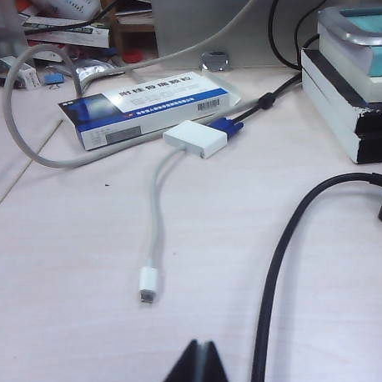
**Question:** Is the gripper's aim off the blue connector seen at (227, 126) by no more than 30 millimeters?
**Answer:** No.

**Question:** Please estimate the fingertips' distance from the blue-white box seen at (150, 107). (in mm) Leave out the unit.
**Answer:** 393

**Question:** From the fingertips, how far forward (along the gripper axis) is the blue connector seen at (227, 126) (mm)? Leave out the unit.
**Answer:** 348

